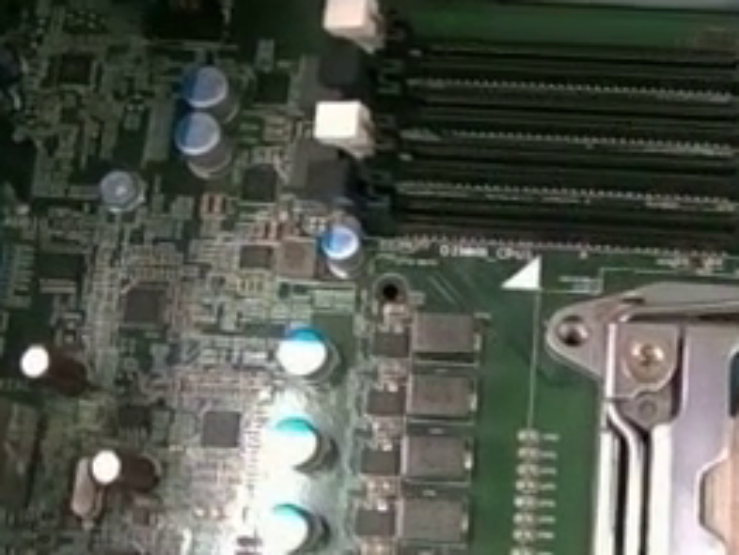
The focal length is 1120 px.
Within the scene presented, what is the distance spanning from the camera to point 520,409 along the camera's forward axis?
0.613ft

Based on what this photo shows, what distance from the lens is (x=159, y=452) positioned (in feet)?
0.638

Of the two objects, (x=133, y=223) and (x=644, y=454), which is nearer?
(x=644, y=454)

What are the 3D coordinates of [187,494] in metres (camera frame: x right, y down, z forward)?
(-0.030, 0.036, 0.192)

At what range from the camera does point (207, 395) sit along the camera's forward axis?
0.196 metres

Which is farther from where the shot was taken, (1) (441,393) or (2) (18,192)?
(2) (18,192)

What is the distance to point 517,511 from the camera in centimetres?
18.2

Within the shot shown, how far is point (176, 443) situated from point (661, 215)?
0.091m

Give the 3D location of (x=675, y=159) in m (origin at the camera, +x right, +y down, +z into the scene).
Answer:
(0.054, -0.021, 0.193)

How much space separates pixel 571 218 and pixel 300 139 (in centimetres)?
5.1

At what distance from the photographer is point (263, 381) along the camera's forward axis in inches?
7.68

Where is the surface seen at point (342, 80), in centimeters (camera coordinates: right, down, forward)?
(-0.4, -3.2, 18.9)

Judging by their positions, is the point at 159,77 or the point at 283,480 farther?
the point at 159,77

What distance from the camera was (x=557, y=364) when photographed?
188mm

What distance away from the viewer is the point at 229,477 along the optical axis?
191mm

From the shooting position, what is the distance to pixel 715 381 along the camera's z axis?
177 millimetres

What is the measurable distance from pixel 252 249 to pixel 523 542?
69mm

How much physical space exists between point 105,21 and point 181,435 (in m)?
0.080

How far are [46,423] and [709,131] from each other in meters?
0.125

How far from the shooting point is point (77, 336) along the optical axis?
0.664ft

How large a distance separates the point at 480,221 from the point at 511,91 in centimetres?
2.5
